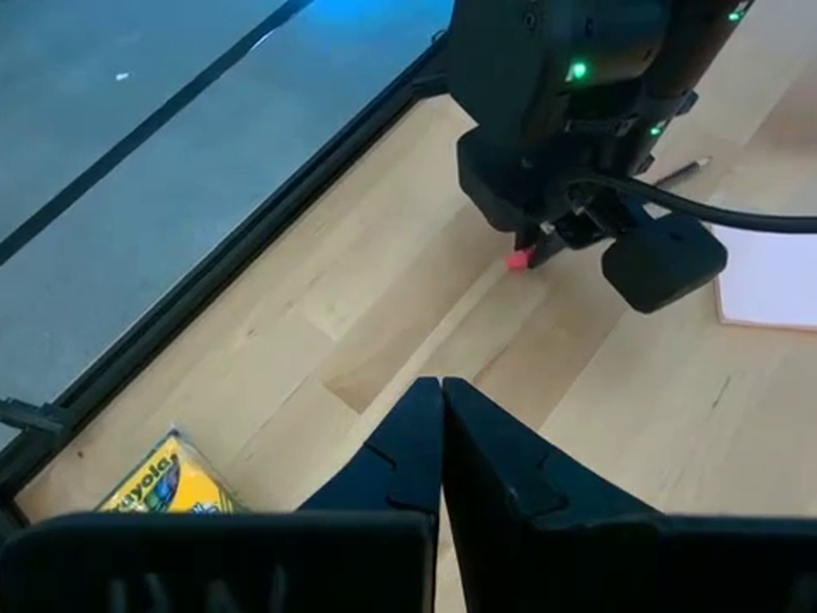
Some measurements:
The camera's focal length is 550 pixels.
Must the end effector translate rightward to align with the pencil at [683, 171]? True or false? true
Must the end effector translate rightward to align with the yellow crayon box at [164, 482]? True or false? false
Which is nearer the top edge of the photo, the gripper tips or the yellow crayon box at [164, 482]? the gripper tips
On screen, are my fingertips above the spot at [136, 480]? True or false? true
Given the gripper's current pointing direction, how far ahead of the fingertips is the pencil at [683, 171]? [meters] 0.331m
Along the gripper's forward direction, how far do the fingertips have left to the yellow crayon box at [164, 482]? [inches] 6.9in
